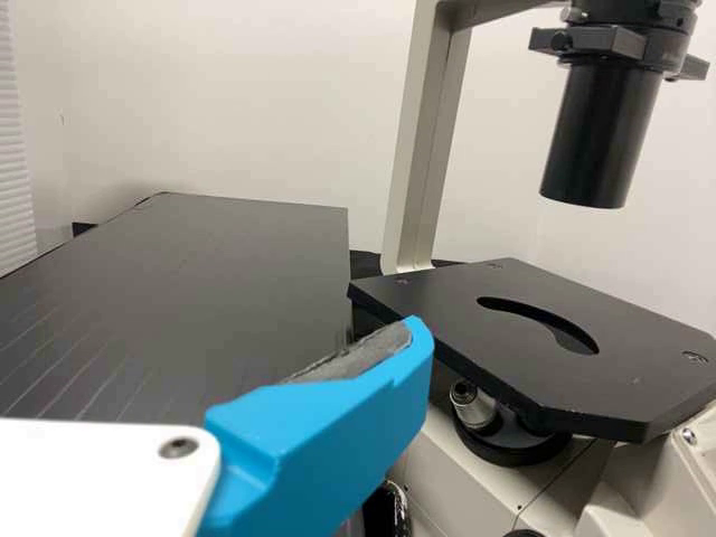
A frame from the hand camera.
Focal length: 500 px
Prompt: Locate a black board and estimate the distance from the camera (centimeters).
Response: (225, 290), 42.5 centimeters

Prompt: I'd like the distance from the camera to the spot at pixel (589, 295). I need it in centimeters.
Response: It's about 36.5 centimeters away.

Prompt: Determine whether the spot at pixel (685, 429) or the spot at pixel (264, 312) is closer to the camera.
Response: That's the spot at pixel (685, 429).

